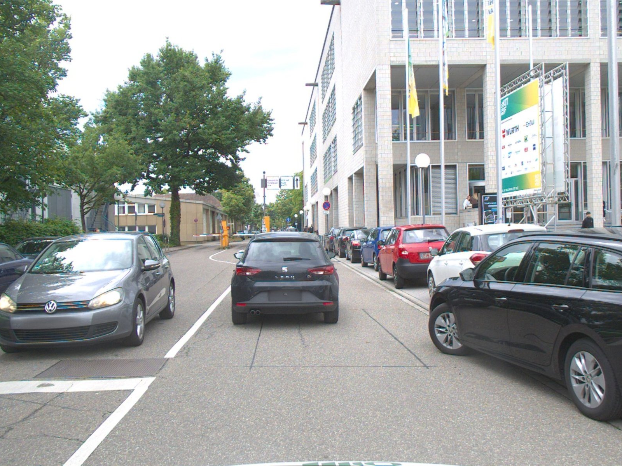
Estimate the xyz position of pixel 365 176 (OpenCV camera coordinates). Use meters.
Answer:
(3.18, -3.17, 36.70)

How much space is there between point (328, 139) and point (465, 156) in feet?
83.3

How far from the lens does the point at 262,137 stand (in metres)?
62.2

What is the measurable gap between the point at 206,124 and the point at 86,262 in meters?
46.3

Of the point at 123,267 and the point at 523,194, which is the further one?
the point at 523,194

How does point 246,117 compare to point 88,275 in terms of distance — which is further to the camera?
point 246,117

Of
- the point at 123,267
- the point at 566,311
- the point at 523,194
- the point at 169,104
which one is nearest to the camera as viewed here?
the point at 566,311

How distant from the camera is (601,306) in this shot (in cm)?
500

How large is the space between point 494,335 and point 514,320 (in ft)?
1.42

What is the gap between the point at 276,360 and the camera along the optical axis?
23.5 ft

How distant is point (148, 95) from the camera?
2184 inches

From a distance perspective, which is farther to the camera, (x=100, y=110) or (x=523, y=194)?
(x=100, y=110)

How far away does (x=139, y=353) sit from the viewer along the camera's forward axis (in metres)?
7.56

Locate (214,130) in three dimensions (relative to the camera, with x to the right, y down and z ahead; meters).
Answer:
(-8.30, -8.41, 53.91)

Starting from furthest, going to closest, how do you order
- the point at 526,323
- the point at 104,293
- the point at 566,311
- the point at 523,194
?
the point at 523,194
the point at 104,293
the point at 526,323
the point at 566,311

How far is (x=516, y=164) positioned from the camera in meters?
18.8

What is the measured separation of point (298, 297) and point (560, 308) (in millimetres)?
4395

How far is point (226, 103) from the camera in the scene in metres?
55.2

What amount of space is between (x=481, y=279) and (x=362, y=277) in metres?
12.1

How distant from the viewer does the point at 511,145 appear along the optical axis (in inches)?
752

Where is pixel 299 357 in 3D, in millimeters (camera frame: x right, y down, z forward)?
(-138, 1371, 7246)

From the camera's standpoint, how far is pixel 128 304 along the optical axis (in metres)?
7.92

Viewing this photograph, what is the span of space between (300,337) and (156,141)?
166 feet
